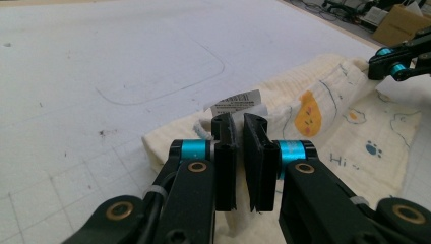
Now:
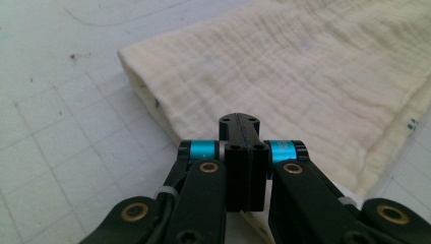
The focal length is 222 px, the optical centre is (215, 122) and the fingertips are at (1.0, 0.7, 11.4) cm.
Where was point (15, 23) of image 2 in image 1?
[54, 102]
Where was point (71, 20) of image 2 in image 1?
[101, 99]
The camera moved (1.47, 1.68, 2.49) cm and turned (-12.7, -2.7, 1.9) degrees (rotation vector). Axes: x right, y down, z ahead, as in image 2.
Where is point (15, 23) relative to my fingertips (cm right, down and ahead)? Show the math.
In image 1: (54, 102)
Lens distortion: small
With the camera's turn undone = (54, 102) rotated by (12.7, 2.7, -1.9) degrees = (62, 57)
Parallax in x = 62 − 15 = 47 px
Pixels from centre = 62 − 215 = -153 px
Depth = (focal length × move right − pixels from centre × move ahead) ÷ parallax = (222 × 1.47 − (-153) × 2.49) ÷ 47 = (326.34 − (-380.97)) ÷ 47 = 707.31 ÷ 47 = 15.0 cm
Right of the camera ≈ -13.7 cm
Down from the camera ≈ -6.7 cm
Offset = (right, down, depth) − fingertips = (-13.7, -6.7, 15.0) − (1.0, 0.7, 11.4) = (-14.7, -7.4, 3.6) cm
Is that point where the fingertips would close? no
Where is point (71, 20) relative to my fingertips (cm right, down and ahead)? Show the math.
In image 1: (101, 99)
Lens distortion: small
With the camera's turn undone = (101, 99) rotated by (12.7, 2.7, -1.9) degrees = (107, 52)
Parallax in x = 107 − 71 = 36 px
Pixels from centre = 107 − 215 = -108 px
Depth = (focal length × move right − pixels from centre × move ahead) ÷ parallax = (222 × 1.47 − (-108) × 2.49) ÷ 36 = (326.34 − (-268.92)) ÷ 36 = 595.26 ÷ 36 = 16.5 cm
Right of the camera ≈ -10.9 cm
Down from the camera ≈ -7.6 cm
Offset = (right, down, depth) − fingertips = (-10.9, -7.6, 16.5) − (1.0, 0.7, 11.4) = (-11.9, -8.3, 5.1) cm
Is that point where the fingertips would close? no
